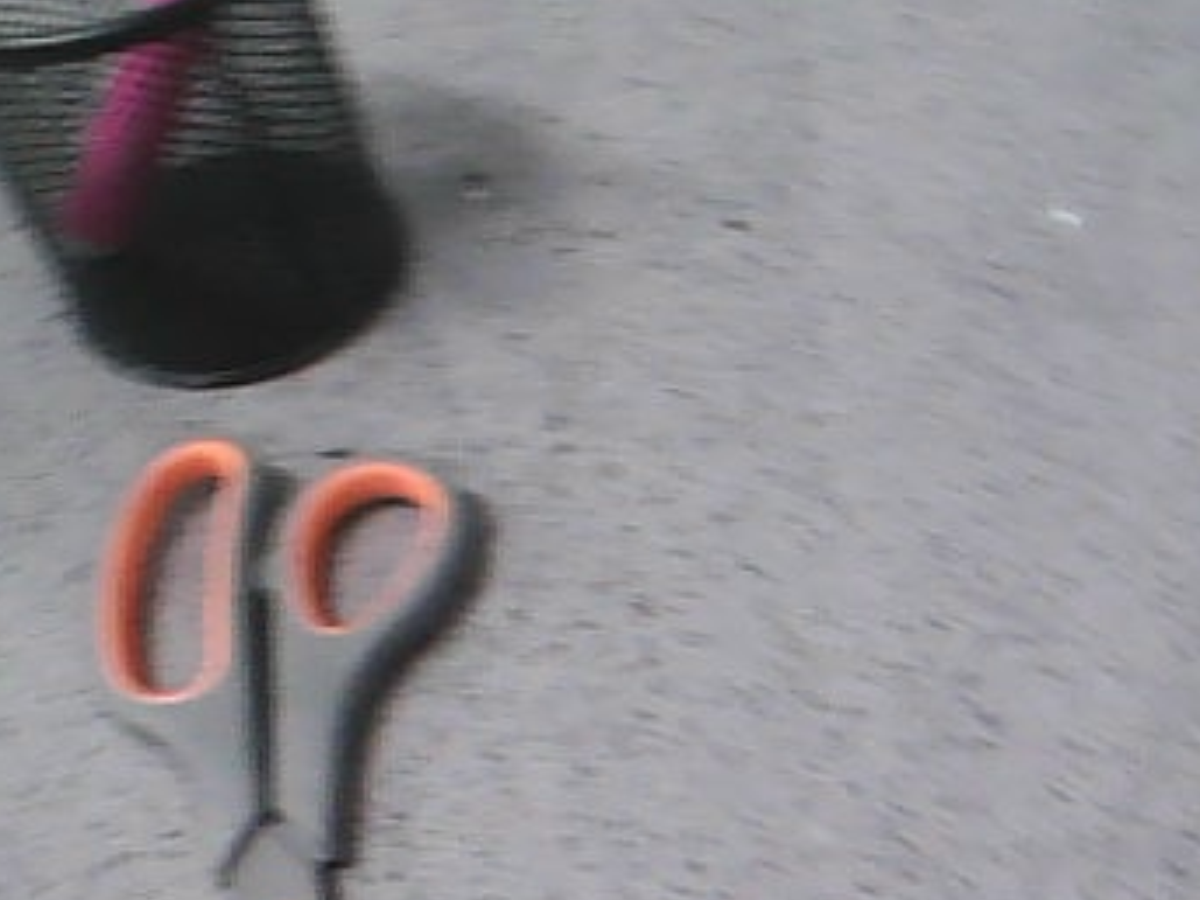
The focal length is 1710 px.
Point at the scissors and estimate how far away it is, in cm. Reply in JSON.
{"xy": [267, 719], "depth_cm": 33.2}
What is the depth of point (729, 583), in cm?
35.5
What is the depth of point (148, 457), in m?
0.39
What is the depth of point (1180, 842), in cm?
31.4
